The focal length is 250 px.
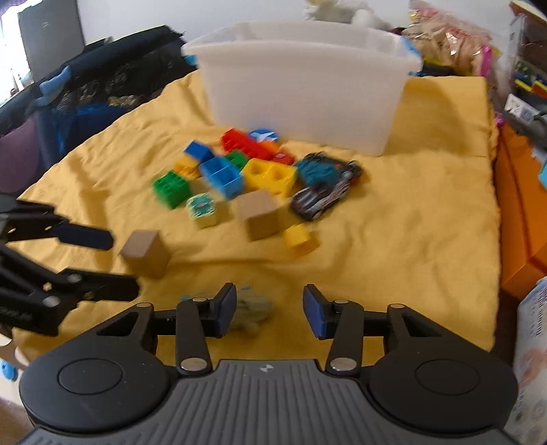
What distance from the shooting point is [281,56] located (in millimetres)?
211

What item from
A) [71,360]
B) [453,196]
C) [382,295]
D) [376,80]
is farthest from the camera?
[453,196]

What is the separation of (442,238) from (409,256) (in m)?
0.046

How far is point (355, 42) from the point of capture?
284 mm

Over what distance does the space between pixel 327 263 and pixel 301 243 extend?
0.025 meters

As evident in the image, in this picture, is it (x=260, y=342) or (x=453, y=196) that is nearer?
(x=260, y=342)

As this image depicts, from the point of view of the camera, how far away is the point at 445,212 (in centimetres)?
21.2

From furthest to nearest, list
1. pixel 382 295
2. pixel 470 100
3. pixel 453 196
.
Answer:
pixel 470 100 > pixel 453 196 > pixel 382 295

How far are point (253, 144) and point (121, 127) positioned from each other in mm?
270

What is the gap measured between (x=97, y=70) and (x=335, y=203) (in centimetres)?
58.9

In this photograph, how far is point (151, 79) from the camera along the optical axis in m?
0.864

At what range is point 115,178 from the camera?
27.3 centimetres

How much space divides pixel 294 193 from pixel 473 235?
0.185 metres

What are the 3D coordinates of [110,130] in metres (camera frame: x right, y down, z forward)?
(-0.276, -0.171, 0.353)

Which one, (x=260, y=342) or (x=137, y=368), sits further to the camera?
(x=260, y=342)

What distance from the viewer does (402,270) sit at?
0.593ft

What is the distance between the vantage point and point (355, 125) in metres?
0.259

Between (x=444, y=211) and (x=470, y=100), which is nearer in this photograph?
(x=444, y=211)

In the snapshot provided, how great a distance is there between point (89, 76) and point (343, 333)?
0.652 m

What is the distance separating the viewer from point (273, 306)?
6.67 inches

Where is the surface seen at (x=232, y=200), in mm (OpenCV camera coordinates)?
(-36, -29, 241)

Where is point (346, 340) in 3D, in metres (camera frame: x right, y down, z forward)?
(0.022, 0.033, 0.068)

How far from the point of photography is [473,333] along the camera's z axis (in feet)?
0.448
